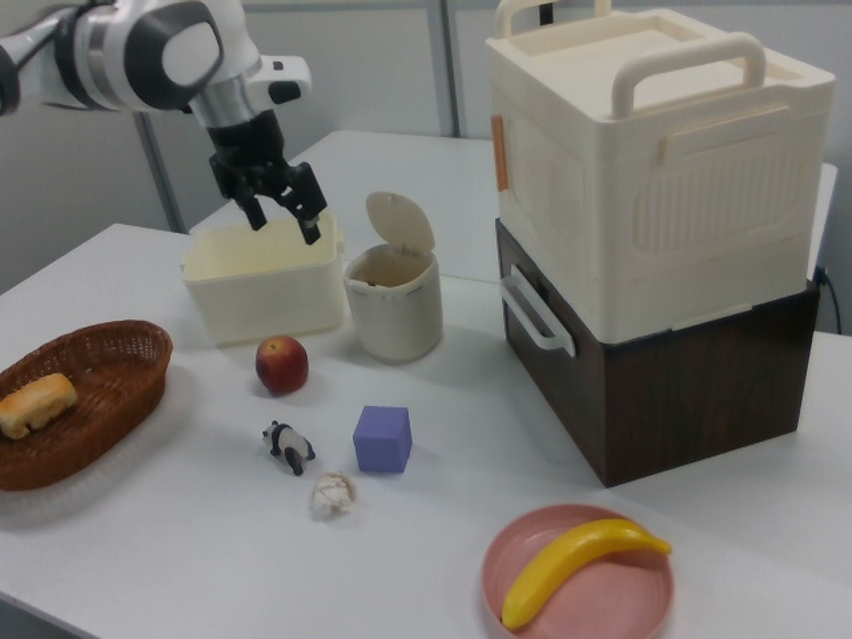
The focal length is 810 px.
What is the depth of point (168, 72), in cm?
71.9
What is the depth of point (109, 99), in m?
0.742
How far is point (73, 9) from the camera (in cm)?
74.8
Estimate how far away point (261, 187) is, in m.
0.909
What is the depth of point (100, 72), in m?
0.719
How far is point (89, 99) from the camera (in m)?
0.756
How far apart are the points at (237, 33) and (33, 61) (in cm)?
18.9
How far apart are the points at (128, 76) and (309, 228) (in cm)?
28.0
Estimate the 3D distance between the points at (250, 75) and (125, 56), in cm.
14.8
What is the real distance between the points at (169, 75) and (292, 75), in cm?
14.8
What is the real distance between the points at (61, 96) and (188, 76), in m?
0.132
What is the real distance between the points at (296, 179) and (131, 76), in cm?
21.4
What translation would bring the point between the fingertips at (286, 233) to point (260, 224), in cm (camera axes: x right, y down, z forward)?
-3.7, -1.4, 2.1
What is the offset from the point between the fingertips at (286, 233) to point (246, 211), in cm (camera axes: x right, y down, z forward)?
-4.8, -2.7, -0.2
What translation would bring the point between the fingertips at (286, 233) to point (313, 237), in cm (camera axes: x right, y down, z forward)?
3.8, 0.9, -4.1
